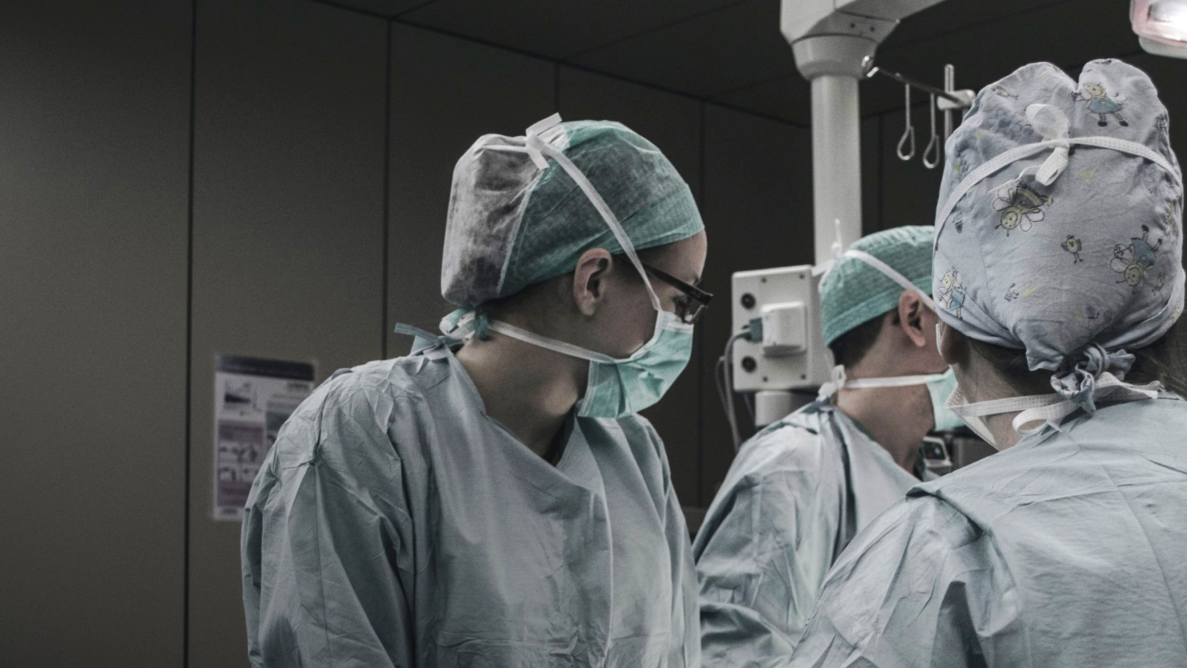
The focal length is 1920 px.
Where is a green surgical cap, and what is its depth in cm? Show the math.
Pixel: (552, 207)
Opposite edges: (447, 240), (678, 172)
Size in pixels = sqrt((678 - 447)^2 + (240 - 172)^2) = 241 px
Physical size ≈ 22.1 cm
Depth = focal length * physical size / size in pixels = 1920 * 22.1 / 241 = 176.1 cm
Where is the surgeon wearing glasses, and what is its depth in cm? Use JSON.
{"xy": [499, 599], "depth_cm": 164.5}
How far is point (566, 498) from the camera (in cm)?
174.1
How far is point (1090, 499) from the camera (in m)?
1.190
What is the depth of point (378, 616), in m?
1.594
